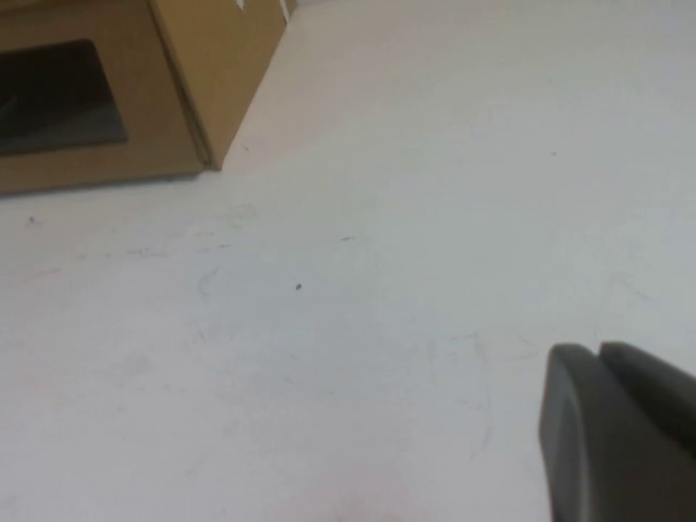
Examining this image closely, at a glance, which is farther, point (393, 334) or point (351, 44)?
point (351, 44)

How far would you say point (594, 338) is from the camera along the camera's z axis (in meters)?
0.31

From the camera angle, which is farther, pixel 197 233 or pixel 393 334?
pixel 197 233

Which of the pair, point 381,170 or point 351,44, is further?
point 351,44

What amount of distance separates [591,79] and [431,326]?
286mm

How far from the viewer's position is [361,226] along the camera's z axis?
1.338ft

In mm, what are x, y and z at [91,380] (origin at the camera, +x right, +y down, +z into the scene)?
(-127, 54, 342)

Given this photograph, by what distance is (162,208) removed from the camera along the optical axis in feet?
1.54

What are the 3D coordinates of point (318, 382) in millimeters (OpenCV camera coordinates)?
(-10, 51, 314)

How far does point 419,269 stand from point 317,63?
0.34 m

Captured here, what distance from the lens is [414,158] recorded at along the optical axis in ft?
1.51

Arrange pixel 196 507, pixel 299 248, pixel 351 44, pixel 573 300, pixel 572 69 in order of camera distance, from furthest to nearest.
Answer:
pixel 351 44, pixel 572 69, pixel 299 248, pixel 573 300, pixel 196 507

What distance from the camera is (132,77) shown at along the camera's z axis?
1.465ft

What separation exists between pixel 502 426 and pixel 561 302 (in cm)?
8.2

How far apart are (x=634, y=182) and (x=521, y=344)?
0.495 ft

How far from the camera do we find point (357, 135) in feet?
1.65

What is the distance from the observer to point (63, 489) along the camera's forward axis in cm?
29.0

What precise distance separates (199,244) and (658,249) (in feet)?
0.88

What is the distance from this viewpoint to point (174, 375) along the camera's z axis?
0.33 m

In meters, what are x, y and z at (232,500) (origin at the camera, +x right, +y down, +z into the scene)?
(-0.043, 0.093, 0.271)

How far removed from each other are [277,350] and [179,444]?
0.07 meters

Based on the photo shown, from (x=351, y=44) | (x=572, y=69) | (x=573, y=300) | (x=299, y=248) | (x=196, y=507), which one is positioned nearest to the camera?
(x=196, y=507)

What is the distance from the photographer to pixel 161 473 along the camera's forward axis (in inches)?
11.31
